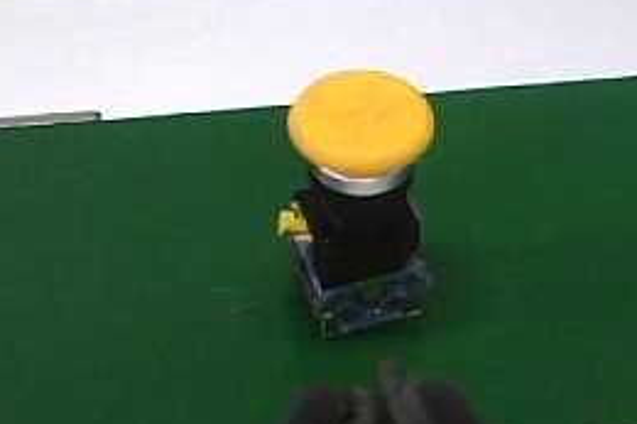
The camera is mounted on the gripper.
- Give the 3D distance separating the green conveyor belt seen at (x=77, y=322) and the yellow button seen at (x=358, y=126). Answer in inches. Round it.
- Approximately 4 in.
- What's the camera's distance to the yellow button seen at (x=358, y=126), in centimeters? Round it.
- Roughly 31 cm from the viewpoint.
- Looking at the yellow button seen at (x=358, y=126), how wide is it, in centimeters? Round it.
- It's about 4 cm across.
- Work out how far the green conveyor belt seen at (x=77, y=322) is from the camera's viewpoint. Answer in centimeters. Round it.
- 36 cm.
